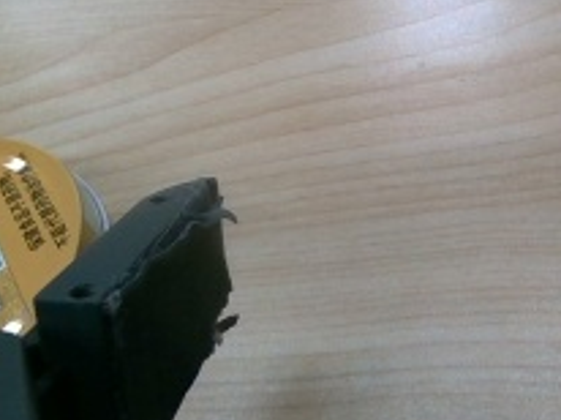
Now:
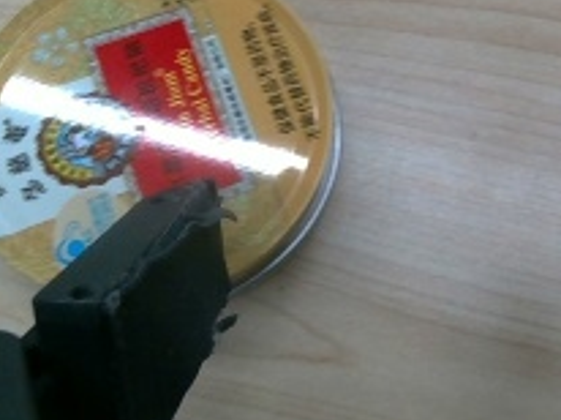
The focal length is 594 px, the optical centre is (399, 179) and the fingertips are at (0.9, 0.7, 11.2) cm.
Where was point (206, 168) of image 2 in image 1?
out of view
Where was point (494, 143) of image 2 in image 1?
[294, 215]
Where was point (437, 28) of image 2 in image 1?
[225, 141]
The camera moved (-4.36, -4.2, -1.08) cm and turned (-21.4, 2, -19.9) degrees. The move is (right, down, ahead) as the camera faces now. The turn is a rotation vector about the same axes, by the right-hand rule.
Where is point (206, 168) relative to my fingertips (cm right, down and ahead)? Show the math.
Match in image 1: out of view, so can't triangulate
Estimated depth: about 10.8 cm
Right of the camera = (x - centre x) * depth / focal length = (206 - 399) * 10.8 / 594 = -3.5 cm
Down from the camera = (y - centre y) * depth / focal length = (168 - 179) * 10.8 / 594 = -0.2 cm
From the fingertips = (right, down, depth) - fingertips = (-3.5, -0.2, 10.8) - (0.9, 0.7, 11.2) = (-4.4, -0.9, -0.4) cm
Between the fingers? maybe
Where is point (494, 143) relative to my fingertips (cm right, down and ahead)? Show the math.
Match in image 1: (294, 215)
Lens distortion: small
Corrected for the turn = (294, 215) rotated by (21.4, -2, 19.9) degrees = (299, -55)
Shift in y = -55 - 143 = -198 px
Pixels from centre = -55 - 179 = -234 px
Depth = (focal length * move down - pixels from centre * move ahead) / shift = (594 * (-4.2) - (-234) * (-1.08)) / (-198) = (-2494.8 - 252.72) / (-198) = -2747.52 / (-198) = 13.9 cm
Right of the camera = (x - centre x) * depth / focal length = (494 - 399) * 13.9 / 594 = 2.2 cm
Down from the camera = (y - centre y) * depth / focal length = (143 - 179) * 13.9 / 594 = -0.8 cm
From the fingertips = (right, down, depth) - fingertips = (2.2, -0.8, 13.9) - (0.9, 0.7, 11.2) = (1.3, -1.5, 2.7) cm
Between the fingers? no
